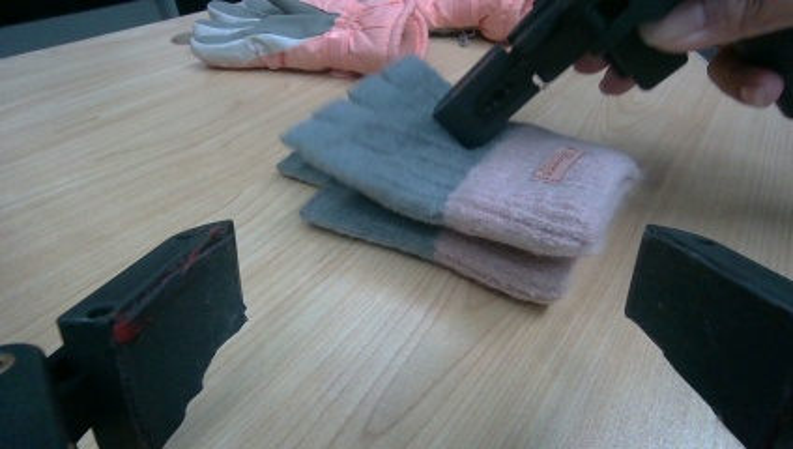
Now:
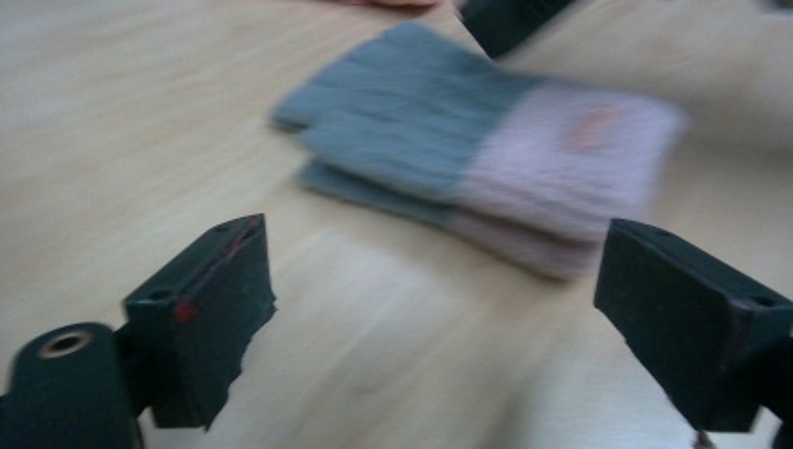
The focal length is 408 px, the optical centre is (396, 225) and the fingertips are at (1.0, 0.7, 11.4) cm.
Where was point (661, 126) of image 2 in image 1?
[617, 168]
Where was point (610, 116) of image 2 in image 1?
[573, 157]
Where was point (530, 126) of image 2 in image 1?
[507, 161]
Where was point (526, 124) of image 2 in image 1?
[503, 159]
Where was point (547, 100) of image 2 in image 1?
[521, 142]
